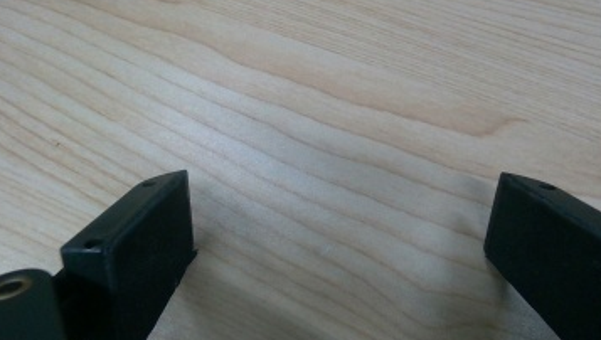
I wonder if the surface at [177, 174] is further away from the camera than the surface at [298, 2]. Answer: no
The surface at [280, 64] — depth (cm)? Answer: 13.3
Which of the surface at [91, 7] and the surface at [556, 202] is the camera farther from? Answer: surface at [91, 7]
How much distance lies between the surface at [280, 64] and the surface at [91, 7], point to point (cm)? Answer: 8.4
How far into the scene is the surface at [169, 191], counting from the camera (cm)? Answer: 7.8
